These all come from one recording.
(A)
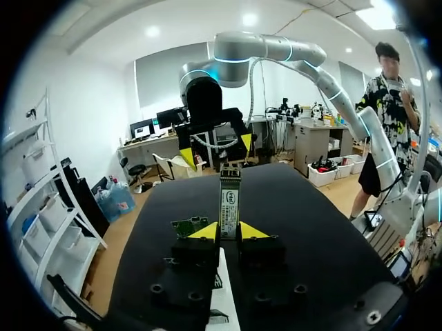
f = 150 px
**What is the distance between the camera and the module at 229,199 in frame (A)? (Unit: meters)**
I'd say 0.10 meters.

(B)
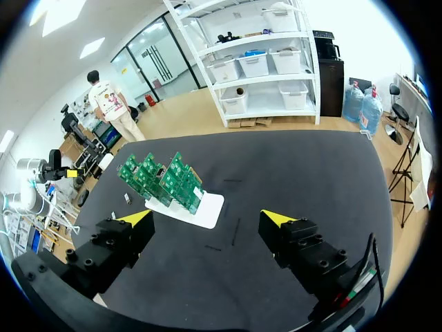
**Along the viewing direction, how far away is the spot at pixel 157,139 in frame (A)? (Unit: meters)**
Depth: 2.25 meters.

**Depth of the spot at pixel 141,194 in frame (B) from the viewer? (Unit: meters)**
Roughly 0.33 meters from the viewpoint.

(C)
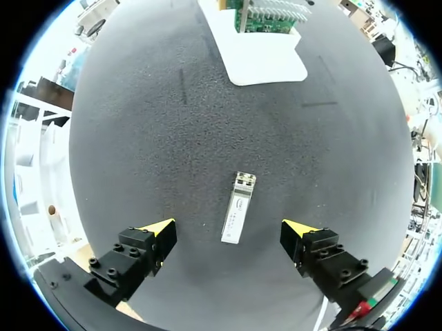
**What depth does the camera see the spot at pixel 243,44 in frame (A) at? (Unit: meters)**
0.27 meters.

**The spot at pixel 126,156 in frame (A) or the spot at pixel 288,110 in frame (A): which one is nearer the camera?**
The spot at pixel 288,110 in frame (A) is in front.

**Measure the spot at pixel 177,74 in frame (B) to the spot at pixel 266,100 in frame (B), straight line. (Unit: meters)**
They're about 2.74 meters apart.

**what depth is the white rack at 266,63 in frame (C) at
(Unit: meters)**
It's 0.11 meters away.

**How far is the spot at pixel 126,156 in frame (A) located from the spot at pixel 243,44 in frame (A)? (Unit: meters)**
Roughly 3.06 meters.

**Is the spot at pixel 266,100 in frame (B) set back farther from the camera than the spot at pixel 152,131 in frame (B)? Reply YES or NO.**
NO

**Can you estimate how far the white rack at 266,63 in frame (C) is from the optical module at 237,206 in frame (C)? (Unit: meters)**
0.13 meters or so.

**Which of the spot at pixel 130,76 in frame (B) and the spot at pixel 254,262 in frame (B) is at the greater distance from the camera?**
That would be the spot at pixel 130,76 in frame (B).

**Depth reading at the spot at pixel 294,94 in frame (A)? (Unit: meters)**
Looks like 2.64 meters.

